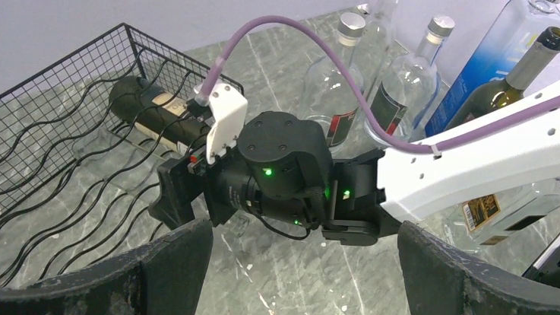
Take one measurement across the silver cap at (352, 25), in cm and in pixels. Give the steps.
Real size: about 3.0 cm
Endpoints: (339, 22), (363, 28)
Size in pixels = sqrt((363 - 339)^2 + (28 - 22)^2) = 25 px
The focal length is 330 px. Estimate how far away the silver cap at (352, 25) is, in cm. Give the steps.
Distance from the camera = focal length * real size / size in pixels = 330 * 3.0 / 25 = 39.6 cm
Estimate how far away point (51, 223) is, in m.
0.44
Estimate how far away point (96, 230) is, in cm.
44.2
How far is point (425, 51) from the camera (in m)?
0.48
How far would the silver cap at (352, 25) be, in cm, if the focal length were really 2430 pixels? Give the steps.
Distance from the camera = focal length * real size / size in pixels = 2430 * 3.0 / 25 = 291.6 cm
